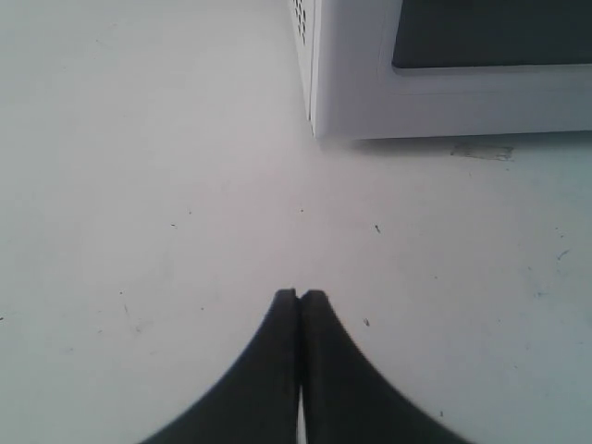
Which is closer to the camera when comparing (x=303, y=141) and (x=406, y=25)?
(x=406, y=25)

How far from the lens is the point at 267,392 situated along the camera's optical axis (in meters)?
0.07

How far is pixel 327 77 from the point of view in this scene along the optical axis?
0.31 m

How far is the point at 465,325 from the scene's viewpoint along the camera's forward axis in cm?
26.0

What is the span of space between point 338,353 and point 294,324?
1.4cm

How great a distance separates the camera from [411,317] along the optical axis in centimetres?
26.2

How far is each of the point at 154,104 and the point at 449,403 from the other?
35.7 cm

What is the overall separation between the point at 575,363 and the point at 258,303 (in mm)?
173

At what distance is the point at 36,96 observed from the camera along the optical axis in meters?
0.45

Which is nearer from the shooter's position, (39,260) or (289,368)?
(289,368)

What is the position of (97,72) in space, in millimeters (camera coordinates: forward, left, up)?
(488, 209, 137)

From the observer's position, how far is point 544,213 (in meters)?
0.33

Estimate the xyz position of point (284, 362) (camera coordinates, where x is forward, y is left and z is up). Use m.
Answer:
(0.082, 0.002, -0.029)

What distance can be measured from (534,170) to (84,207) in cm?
34.7

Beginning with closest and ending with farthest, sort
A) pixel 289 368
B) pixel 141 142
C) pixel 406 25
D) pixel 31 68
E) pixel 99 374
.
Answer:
1. pixel 289 368
2. pixel 99 374
3. pixel 406 25
4. pixel 141 142
5. pixel 31 68

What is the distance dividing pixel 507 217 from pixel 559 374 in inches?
4.73

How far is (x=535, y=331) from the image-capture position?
0.26m

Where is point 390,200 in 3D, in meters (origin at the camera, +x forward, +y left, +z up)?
(0.341, -0.072, 0.001)

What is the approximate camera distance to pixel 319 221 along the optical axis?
1.057 feet

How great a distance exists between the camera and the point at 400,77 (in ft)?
1.04

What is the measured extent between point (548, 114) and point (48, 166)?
0.39 metres

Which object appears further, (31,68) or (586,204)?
(31,68)

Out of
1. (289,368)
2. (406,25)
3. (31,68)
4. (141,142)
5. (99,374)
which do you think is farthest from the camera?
(31,68)
